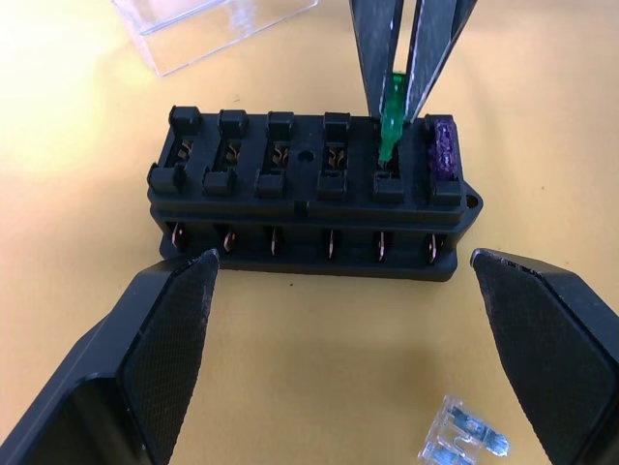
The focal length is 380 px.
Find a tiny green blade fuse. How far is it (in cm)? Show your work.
Pixel: (392, 120)
Edge pixels: (387, 161), (397, 73)
Size in pixels = √((397 − 387)² + (161 − 73)²) = 89 px
Actual size ≈ 2.5 cm
Distance = focal length × actual size ÷ size in pixels = 380 × 2.5 ÷ 89 = 10.7 cm
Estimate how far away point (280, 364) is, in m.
0.115
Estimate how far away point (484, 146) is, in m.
0.152
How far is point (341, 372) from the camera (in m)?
0.113
